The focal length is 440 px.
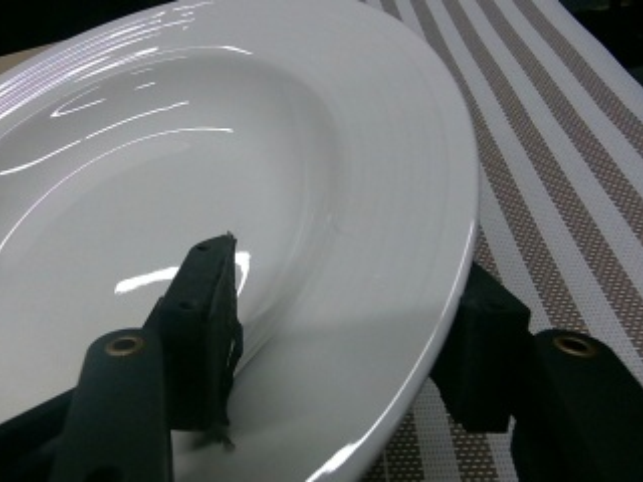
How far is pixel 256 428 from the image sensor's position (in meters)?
0.069

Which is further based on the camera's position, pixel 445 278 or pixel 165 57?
pixel 165 57

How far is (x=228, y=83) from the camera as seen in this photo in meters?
0.162

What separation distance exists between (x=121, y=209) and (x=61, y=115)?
5.3cm

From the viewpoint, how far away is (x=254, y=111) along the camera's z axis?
156 mm

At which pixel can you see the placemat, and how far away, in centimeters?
[581,151], 23.1 centimeters

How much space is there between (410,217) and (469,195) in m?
0.011

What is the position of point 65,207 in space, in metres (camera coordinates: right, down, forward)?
(-0.102, -0.013, 0.165)

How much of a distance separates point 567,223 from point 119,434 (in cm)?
20.7

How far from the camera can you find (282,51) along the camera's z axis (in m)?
0.146

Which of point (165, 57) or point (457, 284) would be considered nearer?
point (457, 284)

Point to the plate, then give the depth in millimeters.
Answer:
(159, 159), 167 millimeters

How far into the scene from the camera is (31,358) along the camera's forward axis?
12.4 cm

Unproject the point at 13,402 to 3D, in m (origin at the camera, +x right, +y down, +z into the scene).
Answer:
(-0.083, 0.044, 0.110)

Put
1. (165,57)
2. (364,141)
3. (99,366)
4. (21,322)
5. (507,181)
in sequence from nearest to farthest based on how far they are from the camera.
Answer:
(99,366)
(364,141)
(21,322)
(165,57)
(507,181)

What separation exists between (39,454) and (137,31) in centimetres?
17.3

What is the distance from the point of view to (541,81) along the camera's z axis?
0.896 feet

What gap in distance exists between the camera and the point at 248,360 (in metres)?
0.079

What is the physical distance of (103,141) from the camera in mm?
175
